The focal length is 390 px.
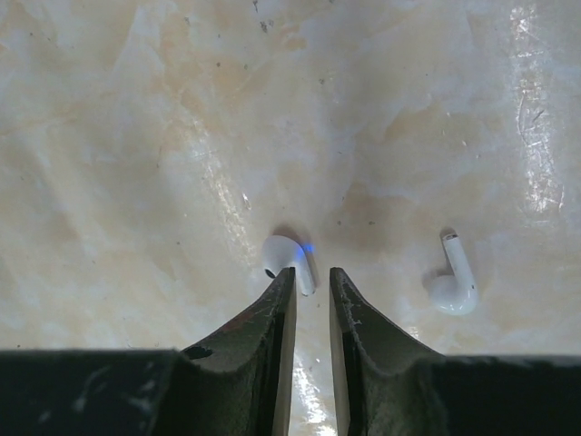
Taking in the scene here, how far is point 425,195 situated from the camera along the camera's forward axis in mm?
144

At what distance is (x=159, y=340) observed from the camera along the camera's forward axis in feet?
0.713

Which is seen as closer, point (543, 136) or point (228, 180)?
point (543, 136)

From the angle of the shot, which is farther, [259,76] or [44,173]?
[44,173]

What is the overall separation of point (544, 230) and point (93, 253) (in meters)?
0.203

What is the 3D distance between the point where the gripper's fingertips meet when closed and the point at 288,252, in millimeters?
21

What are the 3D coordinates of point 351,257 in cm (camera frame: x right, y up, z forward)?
(2.6, -1.7, 16.3)

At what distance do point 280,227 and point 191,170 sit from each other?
4.4 centimetres

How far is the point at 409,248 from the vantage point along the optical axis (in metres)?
0.154

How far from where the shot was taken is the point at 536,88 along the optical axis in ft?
0.390

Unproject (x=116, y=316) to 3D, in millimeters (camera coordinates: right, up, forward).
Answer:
(-93, -53, 219)

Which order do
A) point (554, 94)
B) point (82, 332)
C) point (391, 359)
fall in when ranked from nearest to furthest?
1. point (391, 359)
2. point (554, 94)
3. point (82, 332)

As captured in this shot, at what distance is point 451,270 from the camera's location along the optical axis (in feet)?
0.499

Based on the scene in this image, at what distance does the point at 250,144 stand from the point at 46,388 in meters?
0.129

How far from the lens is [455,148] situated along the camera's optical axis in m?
0.134

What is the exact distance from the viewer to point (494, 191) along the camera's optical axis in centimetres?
13.5

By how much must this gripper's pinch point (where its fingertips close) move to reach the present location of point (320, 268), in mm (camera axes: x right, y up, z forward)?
(4, 0, 21)

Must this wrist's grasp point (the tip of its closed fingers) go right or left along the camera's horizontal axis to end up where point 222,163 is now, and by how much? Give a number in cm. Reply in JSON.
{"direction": "left", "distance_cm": 3.6}

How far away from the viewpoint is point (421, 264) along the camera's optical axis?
0.155m

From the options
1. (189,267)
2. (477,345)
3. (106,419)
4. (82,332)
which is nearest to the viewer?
(106,419)

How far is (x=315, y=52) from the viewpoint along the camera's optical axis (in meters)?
0.134

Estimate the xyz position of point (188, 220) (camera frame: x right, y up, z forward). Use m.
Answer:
(-0.045, -0.001, 0.179)

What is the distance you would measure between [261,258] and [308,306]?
31mm

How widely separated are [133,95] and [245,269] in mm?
85

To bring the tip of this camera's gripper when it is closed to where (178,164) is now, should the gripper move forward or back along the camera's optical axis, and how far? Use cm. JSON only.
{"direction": "forward", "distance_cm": 2.0}

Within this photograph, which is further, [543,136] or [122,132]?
[122,132]
